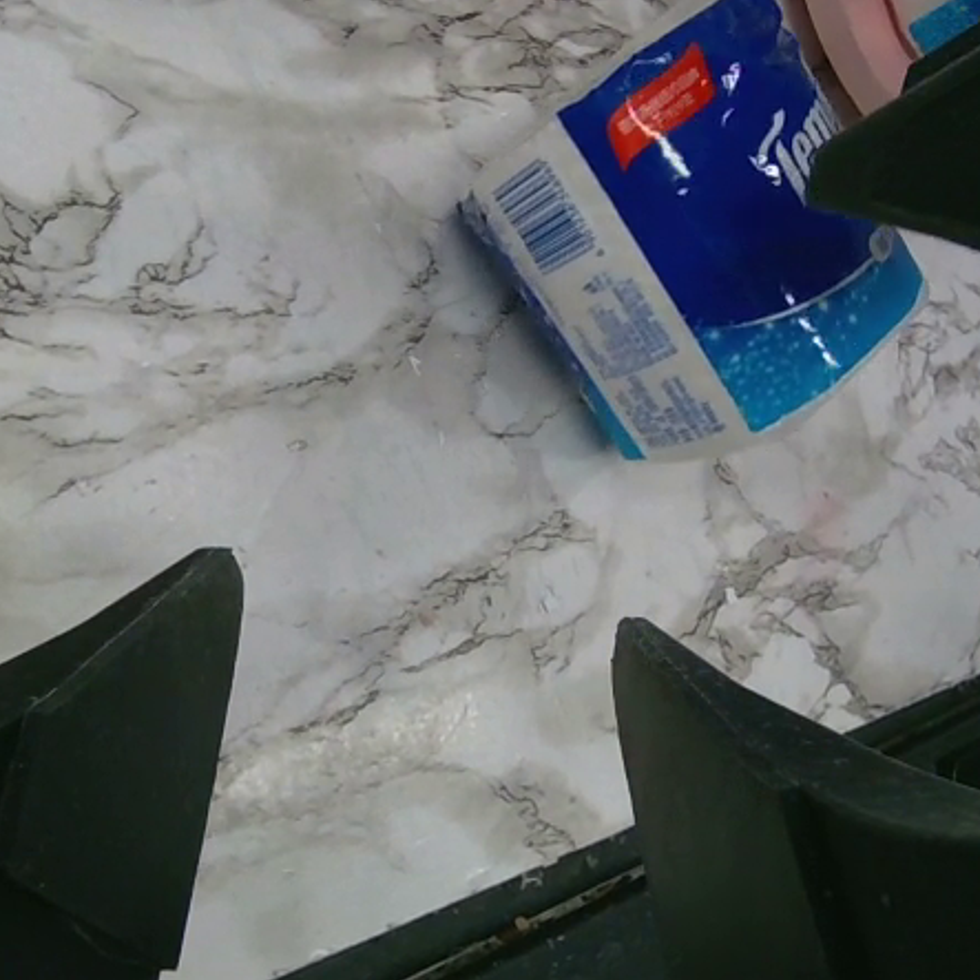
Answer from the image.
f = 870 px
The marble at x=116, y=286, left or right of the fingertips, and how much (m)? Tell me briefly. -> Roughly 0.087 metres to the left.
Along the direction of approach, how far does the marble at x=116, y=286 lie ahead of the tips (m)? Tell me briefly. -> Estimated 0.124 metres.
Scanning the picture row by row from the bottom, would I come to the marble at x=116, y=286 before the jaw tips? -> No.
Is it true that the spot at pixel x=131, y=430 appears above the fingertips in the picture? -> Yes.
